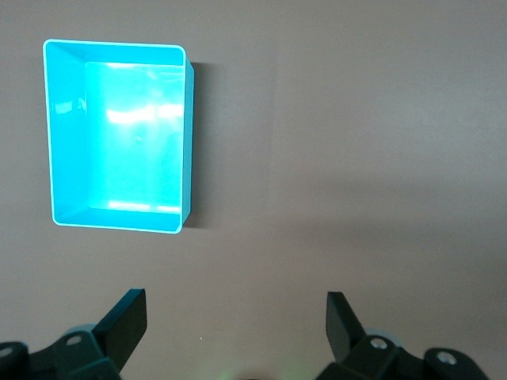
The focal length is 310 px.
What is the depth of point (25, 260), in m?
0.685
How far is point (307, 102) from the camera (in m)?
0.604
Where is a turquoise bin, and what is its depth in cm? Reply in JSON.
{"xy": [120, 98], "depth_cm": 61.7}
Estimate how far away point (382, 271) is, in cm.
65.7
